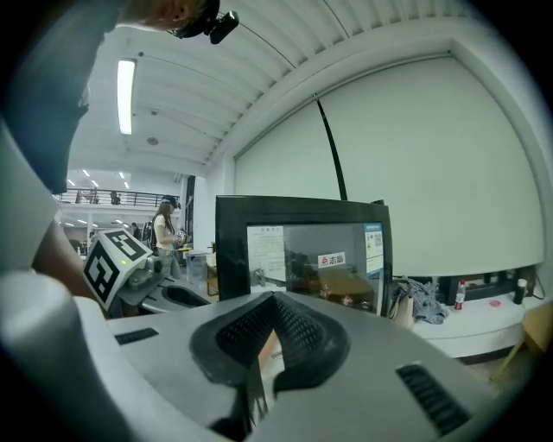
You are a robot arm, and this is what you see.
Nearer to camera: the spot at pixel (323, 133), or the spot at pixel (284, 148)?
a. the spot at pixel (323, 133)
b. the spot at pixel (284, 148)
a
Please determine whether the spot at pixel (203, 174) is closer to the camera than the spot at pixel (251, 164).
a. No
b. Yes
a
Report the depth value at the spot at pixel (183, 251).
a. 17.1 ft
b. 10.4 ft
b
